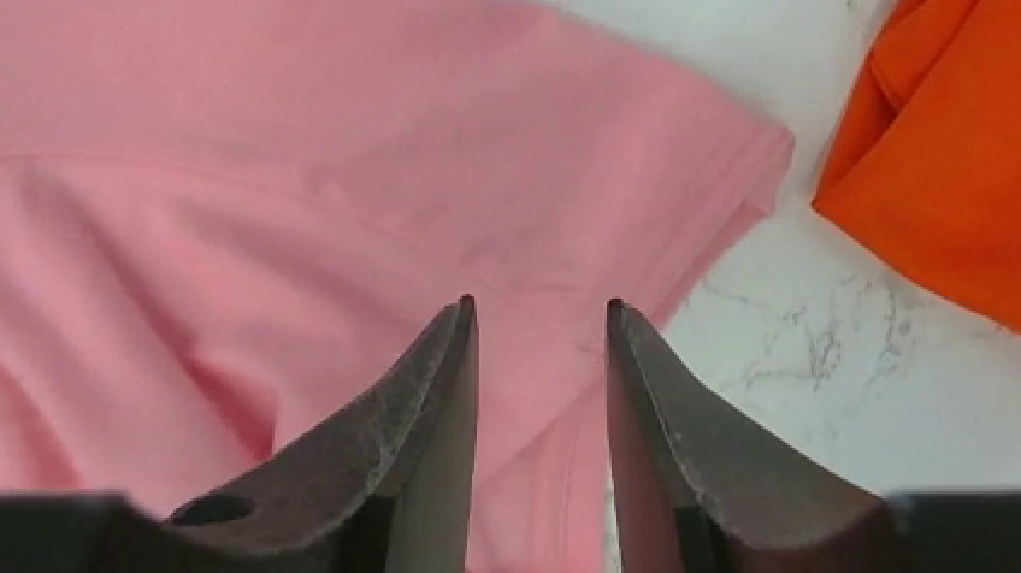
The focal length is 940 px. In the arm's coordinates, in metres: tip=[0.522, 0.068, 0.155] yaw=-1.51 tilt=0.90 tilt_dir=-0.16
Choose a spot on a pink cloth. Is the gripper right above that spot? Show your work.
Pink cloth: pixel (152, 150)
Going straight down, the gripper lands at: (425, 274)
Error right in the image ≈ -0.076 m
Error up in the image ≈ 0.037 m
Image right, in the arm's axes = (cos(yaw), sin(yaw)) = (cos(-1.51), sin(-1.51)) = (0.061, -0.998)
Image up, in the arm's axes = (-sin(yaw), cos(yaw)) = (0.998, 0.061)
Move = error right × image right + error up × image up = -0.076 × (0.061, -0.998) + 0.037 × (0.998, 0.061) = (0.032, 0.078) m
Target = tip + move = (0.522, 0.068) + (0.032, 0.078) = (0.554, 0.146) m
Length of the move = √(0.032² + 0.078²) = 0.084 m
Lined up (within 0.02 m)? 0.084 ≥ 0.02, so no
